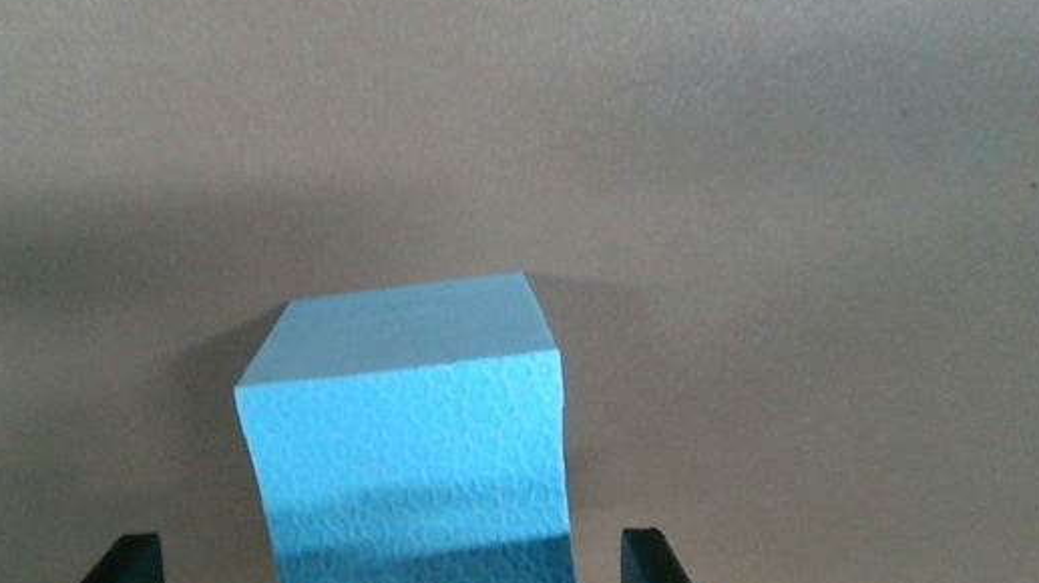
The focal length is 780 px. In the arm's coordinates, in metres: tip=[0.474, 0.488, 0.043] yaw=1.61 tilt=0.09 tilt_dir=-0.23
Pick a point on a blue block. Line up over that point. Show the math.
Blue block: pixel (408, 471)
Where the gripper would land: (393, 545)
Error right in the image ≈ 0.005 m
Error up in the image ≈ 0.028 m
Image right, in the arm's axes = (cos(yaw), sin(yaw)) = (cos(1.61), sin(1.61)) = (-0.039, 0.999)
Image up, in the arm's axes = (-sin(yaw), cos(yaw)) = (-0.999, -0.039)
Move = error right × image right + error up × image up = 0.005 × (-0.039, 0.999) + 0.028 × (-0.999, -0.039) = (-0.028, 0.004) m
Goal = tip + move = (0.474, 0.488) + (-0.028, 0.004) = (0.446, 0.492) m
Length of the move = √((-0.028)² + 0.004²) = 0.028 m
Lined up already (within 0.02 m)? 0.028 ≥ 0.02, so no
